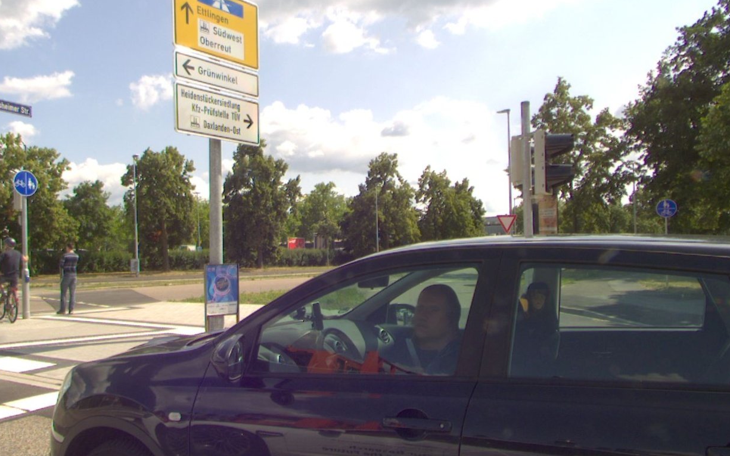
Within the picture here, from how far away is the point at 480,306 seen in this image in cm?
203

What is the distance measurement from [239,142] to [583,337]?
8308mm

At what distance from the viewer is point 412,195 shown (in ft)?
224

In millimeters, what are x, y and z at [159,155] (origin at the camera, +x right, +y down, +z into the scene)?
(-15856, -5352, 43578)

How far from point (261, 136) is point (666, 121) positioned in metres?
30.1

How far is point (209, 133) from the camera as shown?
9.88 meters

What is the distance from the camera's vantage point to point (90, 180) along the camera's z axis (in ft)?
154

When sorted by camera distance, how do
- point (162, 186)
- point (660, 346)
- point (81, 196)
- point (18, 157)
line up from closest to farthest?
point (660, 346)
point (18, 157)
point (162, 186)
point (81, 196)

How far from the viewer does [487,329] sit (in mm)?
2922

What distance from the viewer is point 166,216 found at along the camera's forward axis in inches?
1693

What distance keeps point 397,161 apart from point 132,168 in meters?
34.5

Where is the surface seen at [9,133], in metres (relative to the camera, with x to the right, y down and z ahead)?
(-24.25, -6.24, 37.50)

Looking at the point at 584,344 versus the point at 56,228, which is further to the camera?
the point at 56,228

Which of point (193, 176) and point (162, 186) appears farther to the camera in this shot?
point (193, 176)

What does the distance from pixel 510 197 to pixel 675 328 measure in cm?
2987

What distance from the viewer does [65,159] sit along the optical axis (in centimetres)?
4038

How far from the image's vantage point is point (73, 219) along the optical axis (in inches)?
1587

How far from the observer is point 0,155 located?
37.5 m

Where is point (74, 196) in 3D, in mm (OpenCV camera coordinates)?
(-24984, -2676, 47661)

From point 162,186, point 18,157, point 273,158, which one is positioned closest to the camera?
point 18,157

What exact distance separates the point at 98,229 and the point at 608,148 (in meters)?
38.6

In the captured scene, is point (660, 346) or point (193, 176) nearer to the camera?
point (660, 346)

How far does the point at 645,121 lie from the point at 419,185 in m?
42.9
